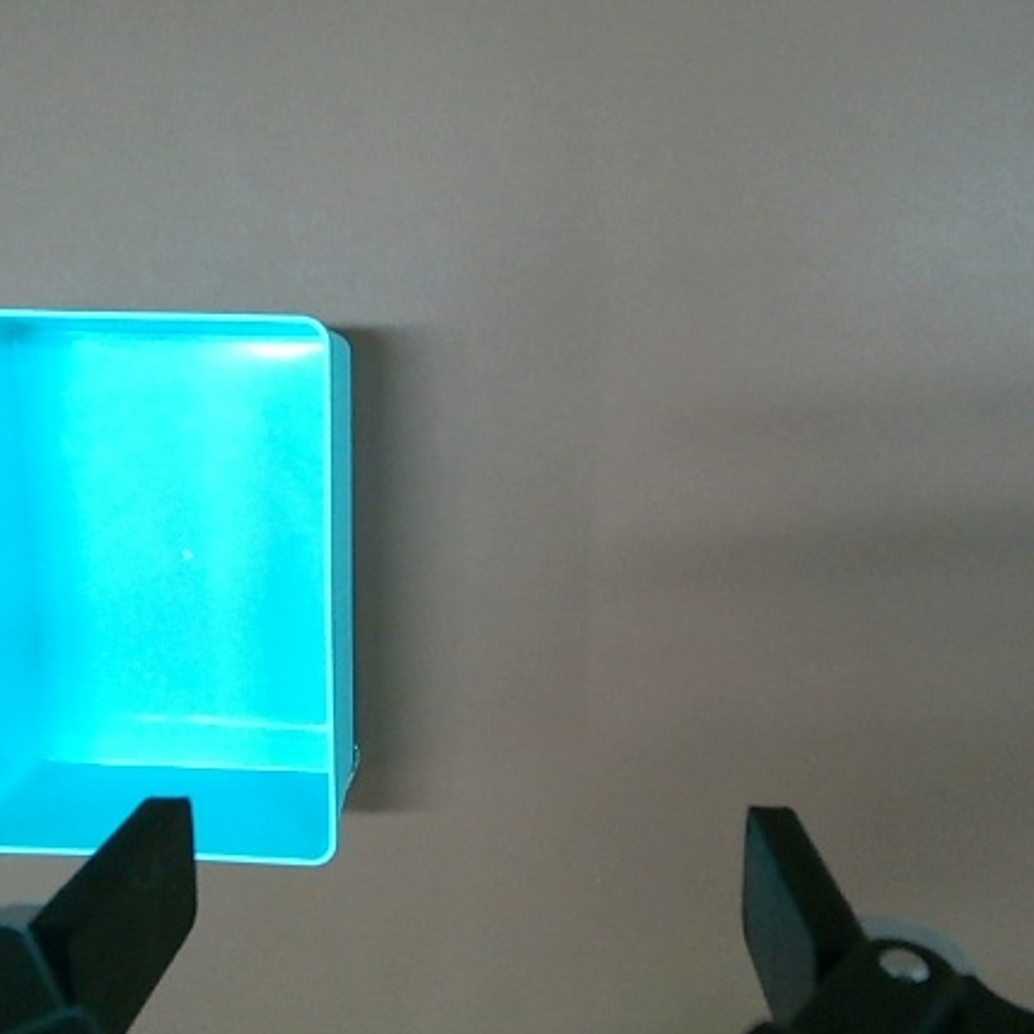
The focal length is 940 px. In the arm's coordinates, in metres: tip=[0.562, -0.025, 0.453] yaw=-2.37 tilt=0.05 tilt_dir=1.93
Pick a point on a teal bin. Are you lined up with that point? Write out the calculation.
Teal bin: at (329, 617)
Spot straight below the gripper: (528, 508)
Error right in the image ≈ -0.113 m
Error up in the image ≈ -0.050 m
Image right, in the arm's axes = (cos(yaw), sin(yaw)) = (cos(-2.37), sin(-2.37)) = (-0.717, -0.697)
Image up, in the arm's axes = (-sin(yaw), cos(yaw)) = (0.697, -0.717)
Move = error right × image right + error up × image up = -0.113 × (-0.717, -0.697) + (-0.050) × (0.697, -0.717) = (0.046, 0.115) m
Target = tip + move = (0.562, -0.025) + (0.046, 0.115) = (0.608, 0.090) m
Distance to move = √(0.046² + 0.115²) = 0.124 m
Lined up (within 0.02 m)? 0.124 ≥ 0.02, so no
